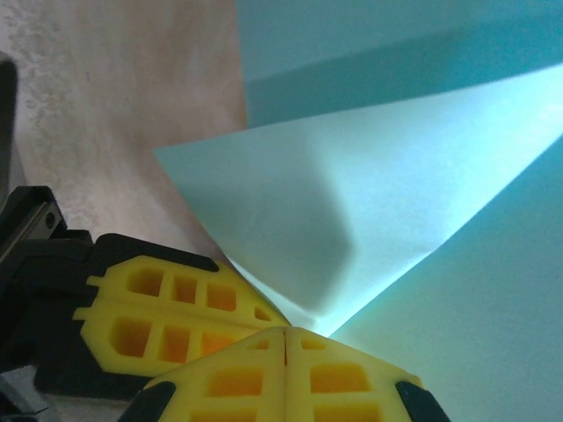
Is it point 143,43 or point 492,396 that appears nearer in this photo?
point 492,396

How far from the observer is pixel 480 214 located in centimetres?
6.6

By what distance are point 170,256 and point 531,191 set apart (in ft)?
0.325

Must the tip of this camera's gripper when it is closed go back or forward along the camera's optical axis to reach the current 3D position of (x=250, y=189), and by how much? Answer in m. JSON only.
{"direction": "forward", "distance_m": 0.021}

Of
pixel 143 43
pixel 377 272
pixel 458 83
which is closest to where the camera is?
pixel 458 83

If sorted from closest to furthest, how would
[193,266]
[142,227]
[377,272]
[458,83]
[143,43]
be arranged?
[458,83] → [377,272] → [193,266] → [143,43] → [142,227]

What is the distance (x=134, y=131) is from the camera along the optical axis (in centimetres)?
17.6

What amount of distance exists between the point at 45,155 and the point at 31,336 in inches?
13.87

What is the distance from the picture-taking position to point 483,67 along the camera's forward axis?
0.060 metres

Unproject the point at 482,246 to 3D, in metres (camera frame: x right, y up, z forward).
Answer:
(0.039, -0.006, 0.067)

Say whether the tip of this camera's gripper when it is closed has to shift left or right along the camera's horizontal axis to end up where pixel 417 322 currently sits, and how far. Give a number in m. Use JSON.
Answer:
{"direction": "right", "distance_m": 0.032}

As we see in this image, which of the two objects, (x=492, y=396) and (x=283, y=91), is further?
(x=283, y=91)

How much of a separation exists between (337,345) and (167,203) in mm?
117

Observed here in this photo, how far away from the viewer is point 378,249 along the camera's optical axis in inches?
3.38

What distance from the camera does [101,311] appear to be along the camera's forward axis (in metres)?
0.090

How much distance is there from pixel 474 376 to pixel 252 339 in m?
0.050

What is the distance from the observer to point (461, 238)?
7.0 cm

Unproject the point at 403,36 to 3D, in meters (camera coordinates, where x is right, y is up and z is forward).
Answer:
(0.024, 0.036, 0.069)

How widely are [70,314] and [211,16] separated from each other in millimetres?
98

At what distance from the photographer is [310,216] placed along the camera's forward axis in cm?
9.9

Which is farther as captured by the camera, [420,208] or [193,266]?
[193,266]

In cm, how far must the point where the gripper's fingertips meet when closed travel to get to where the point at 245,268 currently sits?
3.0

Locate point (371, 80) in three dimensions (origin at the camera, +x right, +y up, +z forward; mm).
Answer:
(20, 30, 76)

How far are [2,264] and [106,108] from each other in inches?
5.19

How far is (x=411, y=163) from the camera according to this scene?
0.074 m

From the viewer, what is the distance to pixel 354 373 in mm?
70

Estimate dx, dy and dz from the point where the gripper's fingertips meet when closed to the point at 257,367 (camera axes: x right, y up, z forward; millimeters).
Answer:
(-6, 4, -23)
